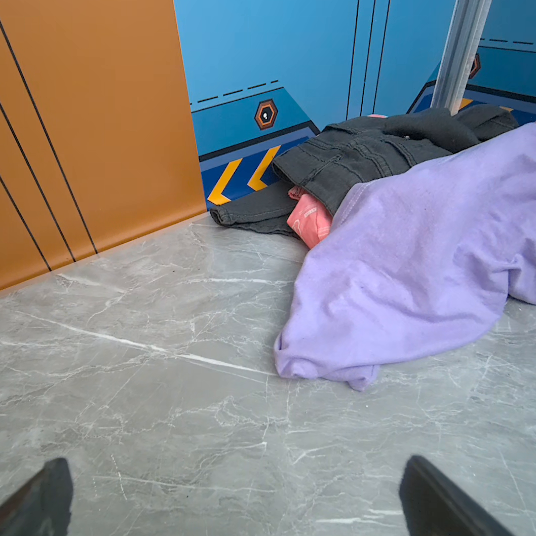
**Question:** Is the end effector's horizontal position to the right of the cloth @ x=492, y=223?
[A] No
[B] Yes
**Answer:** A

**Question:** Along the horizontal axis of the image, is the cloth @ x=492, y=223 left or right of the pink garment @ x=309, y=221?
[A] left
[B] right
**Answer:** B

**Question:** Can you tell me whether moving the gripper 70 centimeters forward would bring its fingertips beyond the pink garment @ x=309, y=221?
[A] Yes
[B] No
**Answer:** A

